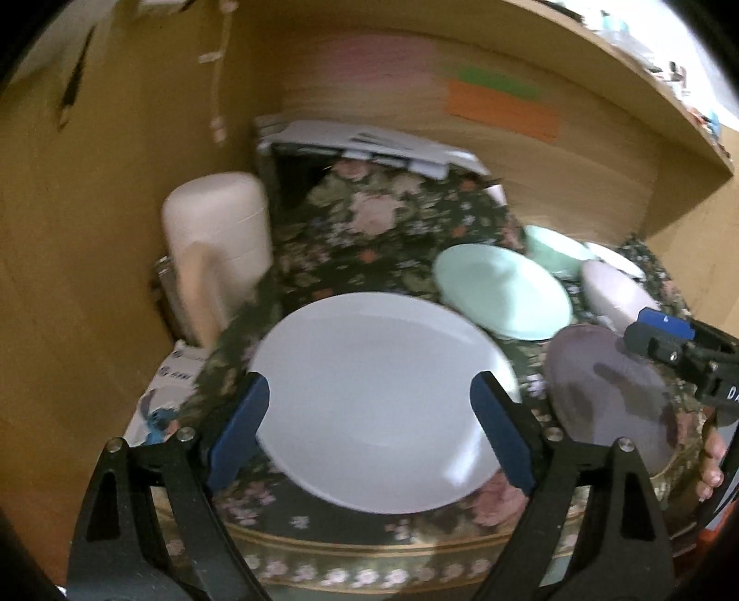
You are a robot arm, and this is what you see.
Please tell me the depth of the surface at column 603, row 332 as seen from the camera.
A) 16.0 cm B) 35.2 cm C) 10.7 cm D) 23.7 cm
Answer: D
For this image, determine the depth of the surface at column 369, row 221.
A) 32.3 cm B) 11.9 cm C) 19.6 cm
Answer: A
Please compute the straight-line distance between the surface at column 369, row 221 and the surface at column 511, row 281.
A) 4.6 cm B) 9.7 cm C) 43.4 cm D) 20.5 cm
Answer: D
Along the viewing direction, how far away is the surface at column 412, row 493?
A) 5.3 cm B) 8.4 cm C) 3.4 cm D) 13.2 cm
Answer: D
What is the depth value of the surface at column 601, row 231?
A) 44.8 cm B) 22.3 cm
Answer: A
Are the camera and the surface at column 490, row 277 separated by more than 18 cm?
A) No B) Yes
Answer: B
